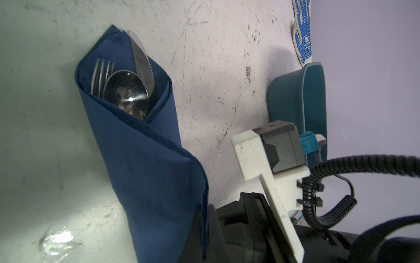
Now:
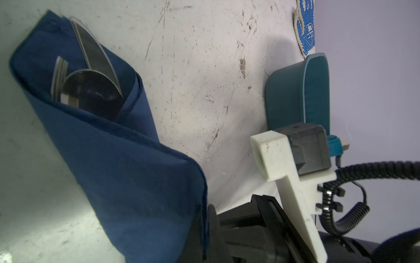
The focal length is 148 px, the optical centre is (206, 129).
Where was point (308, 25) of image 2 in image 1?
[305, 36]
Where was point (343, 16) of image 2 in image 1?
[337, 29]
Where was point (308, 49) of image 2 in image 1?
[305, 58]
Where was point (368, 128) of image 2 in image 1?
[362, 132]
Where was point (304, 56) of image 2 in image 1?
[302, 65]
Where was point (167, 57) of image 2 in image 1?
[187, 64]
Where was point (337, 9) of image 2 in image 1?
[331, 22]
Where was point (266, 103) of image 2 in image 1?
[269, 106]
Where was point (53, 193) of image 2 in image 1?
[100, 173]
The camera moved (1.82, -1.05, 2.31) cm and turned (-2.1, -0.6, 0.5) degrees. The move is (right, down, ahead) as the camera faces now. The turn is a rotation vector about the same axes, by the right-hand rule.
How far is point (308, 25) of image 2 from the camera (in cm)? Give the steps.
Same point in image 1: (305, 36)
Lens distortion: small, but non-square pixels can throw off triangulation
Depth ≈ 38.1 cm
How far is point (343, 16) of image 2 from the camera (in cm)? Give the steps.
Same point in image 1: (337, 29)
Lens distortion: small, but non-square pixels can throw off triangulation
Depth ≈ 42.8 cm
